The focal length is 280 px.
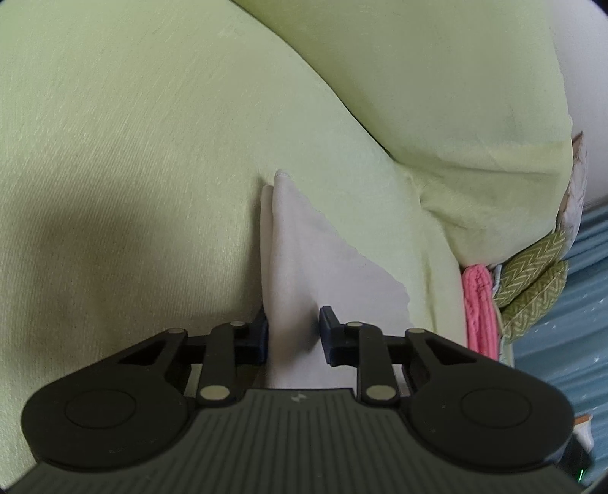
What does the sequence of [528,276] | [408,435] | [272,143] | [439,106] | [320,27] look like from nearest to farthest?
[408,435] < [272,143] < [320,27] < [439,106] < [528,276]

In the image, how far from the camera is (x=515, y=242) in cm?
71.0

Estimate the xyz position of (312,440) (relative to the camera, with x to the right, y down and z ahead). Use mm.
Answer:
(2, 39, 45)

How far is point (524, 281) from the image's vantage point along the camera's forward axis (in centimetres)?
71.3

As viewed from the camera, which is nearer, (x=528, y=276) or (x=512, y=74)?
(x=512, y=74)

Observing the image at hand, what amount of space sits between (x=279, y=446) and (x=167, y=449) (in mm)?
22

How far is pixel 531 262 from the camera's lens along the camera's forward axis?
706 mm

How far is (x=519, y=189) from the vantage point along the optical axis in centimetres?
55.6

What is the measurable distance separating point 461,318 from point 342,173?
0.653 metres

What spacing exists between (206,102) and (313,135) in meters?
0.138

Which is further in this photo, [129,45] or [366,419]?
[129,45]

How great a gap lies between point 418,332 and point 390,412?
4.5cm

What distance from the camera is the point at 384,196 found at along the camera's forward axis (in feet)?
1.368

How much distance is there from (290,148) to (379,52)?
245mm

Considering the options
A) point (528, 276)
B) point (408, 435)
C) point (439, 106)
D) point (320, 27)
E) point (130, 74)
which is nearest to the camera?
point (408, 435)

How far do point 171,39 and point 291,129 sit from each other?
13.8 cm

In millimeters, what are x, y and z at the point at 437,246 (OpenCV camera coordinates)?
(353, 8, 662)

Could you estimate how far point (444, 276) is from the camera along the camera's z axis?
64.2 centimetres

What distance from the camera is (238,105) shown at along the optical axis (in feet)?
0.645

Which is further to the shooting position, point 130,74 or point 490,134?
point 490,134

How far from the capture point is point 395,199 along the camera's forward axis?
46.3 cm

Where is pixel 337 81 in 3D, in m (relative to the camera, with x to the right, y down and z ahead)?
(0.057, -0.247, 0.378)

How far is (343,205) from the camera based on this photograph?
294 millimetres
